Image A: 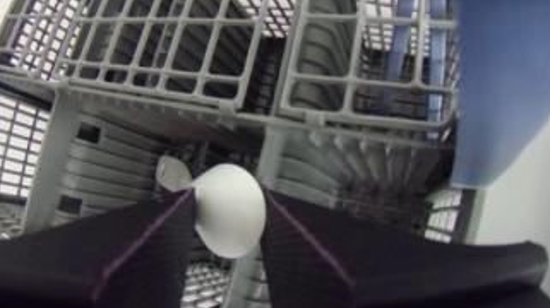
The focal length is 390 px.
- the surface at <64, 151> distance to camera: 6 inches.
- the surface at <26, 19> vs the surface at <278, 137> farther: The surface at <26, 19>.
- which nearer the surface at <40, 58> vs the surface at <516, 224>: The surface at <40, 58>.
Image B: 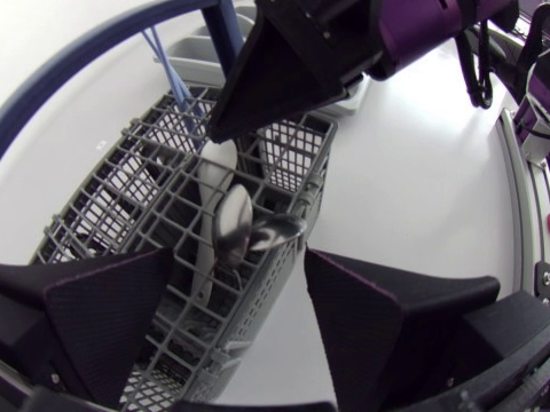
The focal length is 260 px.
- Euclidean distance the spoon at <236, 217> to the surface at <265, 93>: 2 inches.
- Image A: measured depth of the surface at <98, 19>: 5 inches.
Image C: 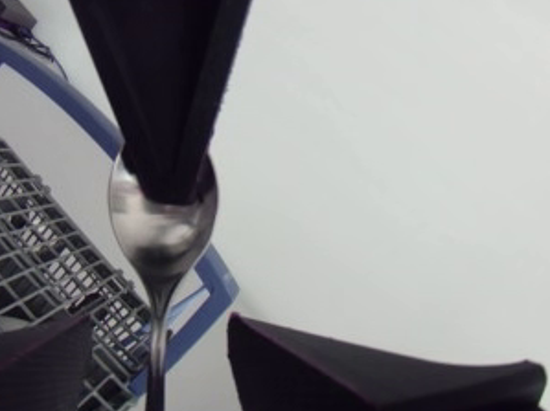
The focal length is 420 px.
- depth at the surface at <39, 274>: 8 inches.
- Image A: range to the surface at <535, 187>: 7 inches.
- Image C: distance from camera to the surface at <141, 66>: 3 inches.
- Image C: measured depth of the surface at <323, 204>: 30 inches.
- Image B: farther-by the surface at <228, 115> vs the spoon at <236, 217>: 1 inch.
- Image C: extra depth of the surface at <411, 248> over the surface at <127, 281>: 16 inches.
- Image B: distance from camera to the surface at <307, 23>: 3 inches.
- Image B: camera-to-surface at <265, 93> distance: 4 inches.
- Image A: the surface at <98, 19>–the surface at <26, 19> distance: 2 inches.
